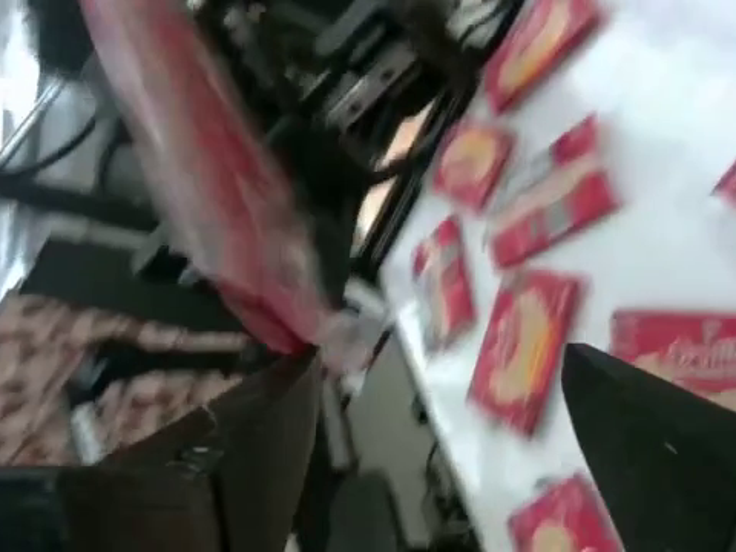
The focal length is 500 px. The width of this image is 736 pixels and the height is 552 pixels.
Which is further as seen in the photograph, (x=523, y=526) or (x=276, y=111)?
(x=523, y=526)

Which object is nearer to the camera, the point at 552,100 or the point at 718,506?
the point at 718,506

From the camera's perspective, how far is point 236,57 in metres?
0.221

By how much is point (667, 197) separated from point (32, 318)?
257.0cm

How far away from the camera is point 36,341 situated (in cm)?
218.9

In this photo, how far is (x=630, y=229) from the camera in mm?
421

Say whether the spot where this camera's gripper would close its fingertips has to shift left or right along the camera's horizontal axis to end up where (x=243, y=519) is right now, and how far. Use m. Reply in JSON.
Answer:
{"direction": "left", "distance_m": 0.033}

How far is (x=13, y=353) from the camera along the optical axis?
6.930ft

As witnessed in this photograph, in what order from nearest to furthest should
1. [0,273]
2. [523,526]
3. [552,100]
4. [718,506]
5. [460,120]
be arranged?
[718,506] < [523,526] < [552,100] < [460,120] < [0,273]

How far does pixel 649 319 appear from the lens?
0.374 m

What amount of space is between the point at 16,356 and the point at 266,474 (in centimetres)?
251.6

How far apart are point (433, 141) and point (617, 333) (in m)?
0.424

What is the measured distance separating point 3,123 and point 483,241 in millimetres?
4160

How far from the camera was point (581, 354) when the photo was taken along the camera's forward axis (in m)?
0.096

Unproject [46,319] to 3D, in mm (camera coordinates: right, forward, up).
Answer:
(-1445, 2288, -197)

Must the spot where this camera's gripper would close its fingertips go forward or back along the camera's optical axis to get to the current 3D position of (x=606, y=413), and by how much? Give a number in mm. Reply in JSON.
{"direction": "back", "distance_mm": 24}

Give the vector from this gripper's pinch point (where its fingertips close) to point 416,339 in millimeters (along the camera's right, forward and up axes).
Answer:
(53, 590, -70)

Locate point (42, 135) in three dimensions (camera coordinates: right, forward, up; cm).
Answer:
(-238.2, 372.6, 102.8)

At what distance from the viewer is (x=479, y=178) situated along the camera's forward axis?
0.614 m

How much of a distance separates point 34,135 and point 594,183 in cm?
428.7

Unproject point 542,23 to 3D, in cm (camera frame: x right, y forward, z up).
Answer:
(20.2, 56.4, 29.3)

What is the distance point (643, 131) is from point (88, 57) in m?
0.424

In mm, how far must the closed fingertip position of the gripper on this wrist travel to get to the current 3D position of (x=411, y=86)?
162

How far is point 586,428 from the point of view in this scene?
0.304 feet

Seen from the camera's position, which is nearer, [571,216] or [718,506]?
[718,506]

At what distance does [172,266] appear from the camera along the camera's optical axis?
0.874 ft

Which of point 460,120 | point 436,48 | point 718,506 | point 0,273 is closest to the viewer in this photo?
point 718,506
